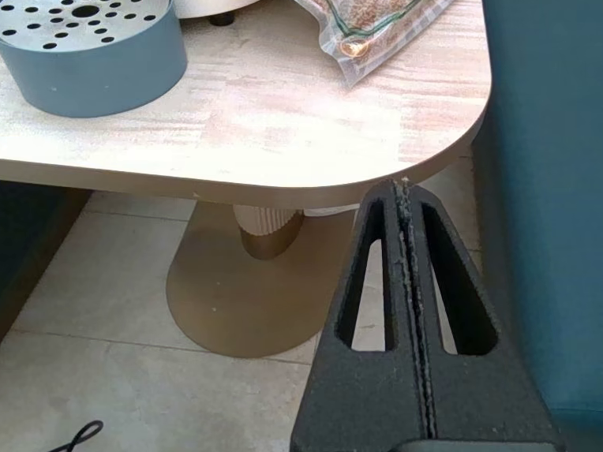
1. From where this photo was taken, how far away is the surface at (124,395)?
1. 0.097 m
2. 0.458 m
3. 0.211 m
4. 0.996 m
4.
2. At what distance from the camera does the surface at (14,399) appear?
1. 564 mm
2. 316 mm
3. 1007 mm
3.
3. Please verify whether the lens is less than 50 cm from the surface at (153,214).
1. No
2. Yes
1.
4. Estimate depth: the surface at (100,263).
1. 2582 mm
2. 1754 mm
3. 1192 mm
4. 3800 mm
3.
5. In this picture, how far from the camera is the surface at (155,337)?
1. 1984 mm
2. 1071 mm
2.
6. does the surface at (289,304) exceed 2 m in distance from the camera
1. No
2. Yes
1.
